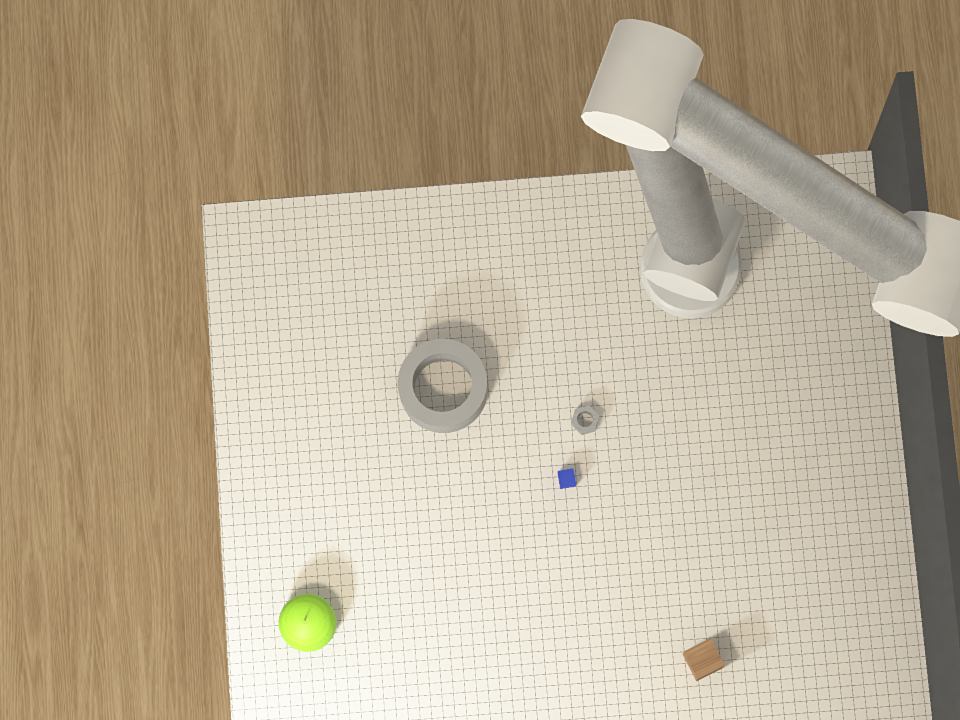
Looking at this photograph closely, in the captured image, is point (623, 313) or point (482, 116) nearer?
point (623, 313)

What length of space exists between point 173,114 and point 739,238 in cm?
138.3

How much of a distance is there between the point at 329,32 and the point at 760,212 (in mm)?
1192

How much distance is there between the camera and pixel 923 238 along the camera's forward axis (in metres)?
3.06

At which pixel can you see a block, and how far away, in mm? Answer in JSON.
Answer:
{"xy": [566, 478], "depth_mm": 3622}

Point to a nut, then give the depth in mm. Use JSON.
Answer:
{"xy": [591, 414], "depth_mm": 3644}

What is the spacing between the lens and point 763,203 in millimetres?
3034

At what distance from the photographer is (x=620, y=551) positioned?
11.882 feet

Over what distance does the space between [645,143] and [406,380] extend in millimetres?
723

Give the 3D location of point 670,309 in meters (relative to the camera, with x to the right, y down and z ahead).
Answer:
(0.244, -0.065, 3.652)

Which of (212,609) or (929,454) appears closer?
(929,454)

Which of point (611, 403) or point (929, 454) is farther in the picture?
point (611, 403)

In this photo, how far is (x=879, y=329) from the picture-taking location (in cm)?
366.9

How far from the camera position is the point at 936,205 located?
15.029ft

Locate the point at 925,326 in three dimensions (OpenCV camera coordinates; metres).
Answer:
(0.485, -0.036, 3.107)

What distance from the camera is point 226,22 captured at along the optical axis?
4.68 m

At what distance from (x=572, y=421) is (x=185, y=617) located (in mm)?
1075

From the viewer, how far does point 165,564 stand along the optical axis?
4502mm

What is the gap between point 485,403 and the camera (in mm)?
3664
